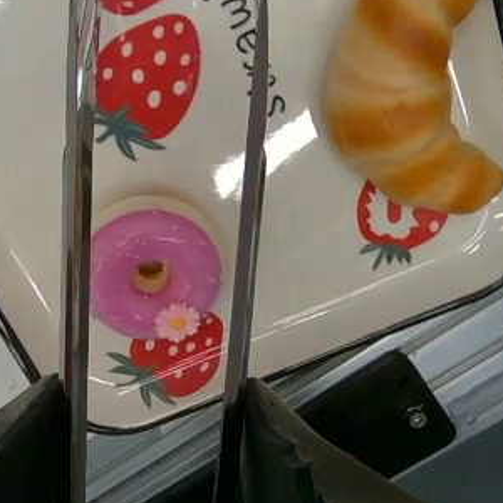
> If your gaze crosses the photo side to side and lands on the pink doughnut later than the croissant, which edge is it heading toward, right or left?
left
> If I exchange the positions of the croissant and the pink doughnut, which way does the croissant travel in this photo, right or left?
left
